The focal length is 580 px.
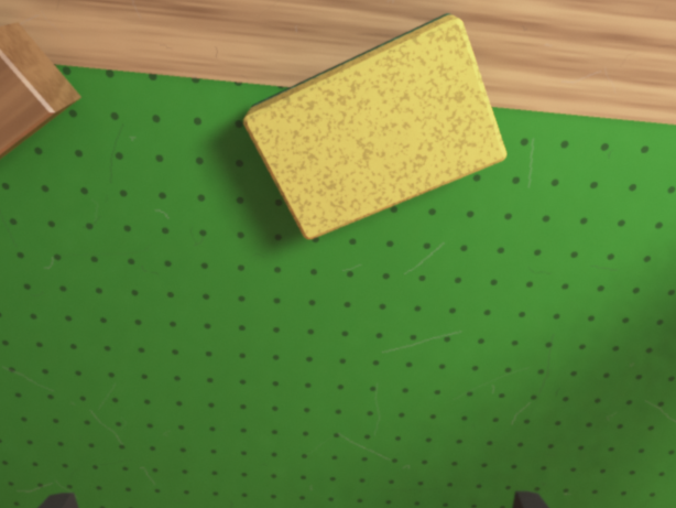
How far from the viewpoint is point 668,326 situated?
0.341 m

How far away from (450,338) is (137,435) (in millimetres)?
213

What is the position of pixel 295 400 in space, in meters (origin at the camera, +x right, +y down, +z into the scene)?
(-0.027, 0.092, 0.368)

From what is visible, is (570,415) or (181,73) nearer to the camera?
(181,73)

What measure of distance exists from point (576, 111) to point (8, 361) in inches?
13.78

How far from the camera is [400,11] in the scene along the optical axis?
26.2 cm

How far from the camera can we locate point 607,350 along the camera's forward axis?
13.74 inches

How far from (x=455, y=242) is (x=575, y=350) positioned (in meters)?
0.106

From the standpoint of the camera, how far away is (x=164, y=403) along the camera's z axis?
36.9cm

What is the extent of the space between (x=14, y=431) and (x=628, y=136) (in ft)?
1.327

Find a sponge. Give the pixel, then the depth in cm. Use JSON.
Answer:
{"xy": [378, 128], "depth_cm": 26.1}

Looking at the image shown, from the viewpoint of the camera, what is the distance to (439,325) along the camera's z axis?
1.119 feet

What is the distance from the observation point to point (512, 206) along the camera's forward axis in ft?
1.004

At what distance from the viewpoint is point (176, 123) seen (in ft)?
0.940

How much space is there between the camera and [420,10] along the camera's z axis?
0.858ft

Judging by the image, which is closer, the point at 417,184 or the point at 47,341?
the point at 417,184

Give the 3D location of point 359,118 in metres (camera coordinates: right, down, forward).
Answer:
(0.010, -0.060, 0.259)

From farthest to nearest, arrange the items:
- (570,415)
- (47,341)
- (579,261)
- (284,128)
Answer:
(570,415), (47,341), (579,261), (284,128)
